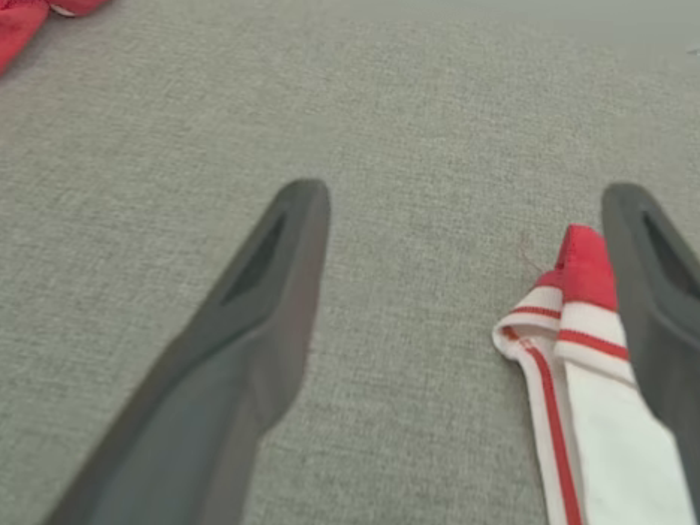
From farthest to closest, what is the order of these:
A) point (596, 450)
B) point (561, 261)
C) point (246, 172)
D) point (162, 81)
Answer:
point (162, 81) > point (246, 172) > point (561, 261) > point (596, 450)

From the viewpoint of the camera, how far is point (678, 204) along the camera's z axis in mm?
269

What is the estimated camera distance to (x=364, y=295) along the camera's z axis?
0.760ft

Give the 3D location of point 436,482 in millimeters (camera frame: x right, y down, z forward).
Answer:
(22, 54, 192)

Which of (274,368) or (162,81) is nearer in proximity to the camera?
(274,368)

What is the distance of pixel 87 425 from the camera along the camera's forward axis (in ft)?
0.665

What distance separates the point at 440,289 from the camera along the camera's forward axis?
234 millimetres

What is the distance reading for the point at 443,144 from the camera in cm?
28.9

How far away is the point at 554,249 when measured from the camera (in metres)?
0.248

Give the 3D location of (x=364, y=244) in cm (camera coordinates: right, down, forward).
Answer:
(0.5, -0.6, 24.7)

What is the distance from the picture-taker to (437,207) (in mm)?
261

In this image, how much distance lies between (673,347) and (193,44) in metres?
0.305

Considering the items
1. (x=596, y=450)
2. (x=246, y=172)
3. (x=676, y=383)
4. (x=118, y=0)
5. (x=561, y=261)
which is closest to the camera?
(x=676, y=383)

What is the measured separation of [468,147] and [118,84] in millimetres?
143

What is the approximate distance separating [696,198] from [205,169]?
185mm

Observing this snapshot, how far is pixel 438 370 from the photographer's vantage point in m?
0.214

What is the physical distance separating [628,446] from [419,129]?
0.512ft

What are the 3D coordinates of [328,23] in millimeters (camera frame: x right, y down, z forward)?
(-12, -119, 363)

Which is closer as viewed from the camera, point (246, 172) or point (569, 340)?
point (569, 340)

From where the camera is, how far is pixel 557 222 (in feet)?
0.846

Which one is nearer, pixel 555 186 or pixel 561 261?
pixel 561 261

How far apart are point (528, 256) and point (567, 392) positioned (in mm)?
61

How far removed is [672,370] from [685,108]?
0.291m
